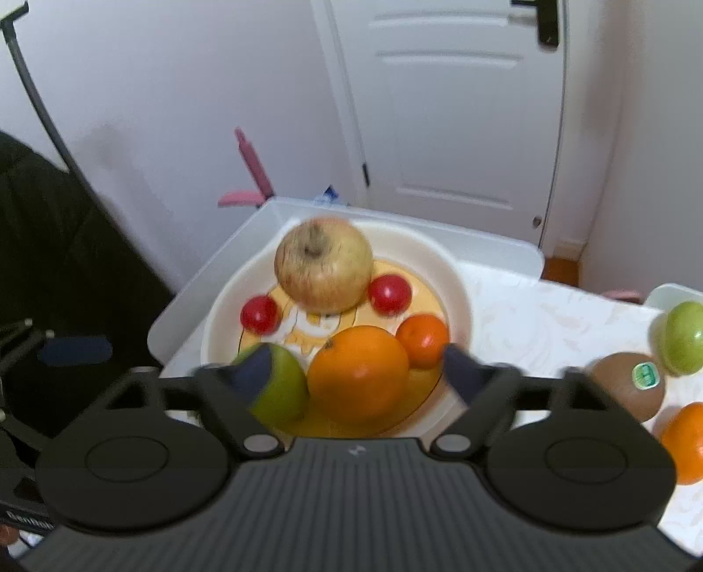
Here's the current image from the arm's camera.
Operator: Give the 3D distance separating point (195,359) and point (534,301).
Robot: roughly 28.4 centimeters
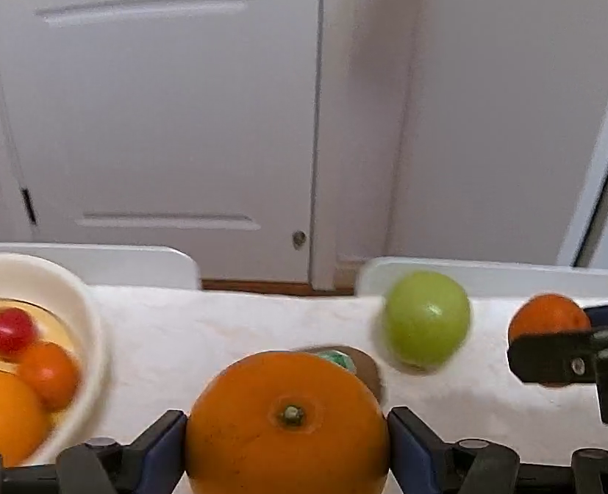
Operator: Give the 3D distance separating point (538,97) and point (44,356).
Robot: roughly 46.6 centimeters
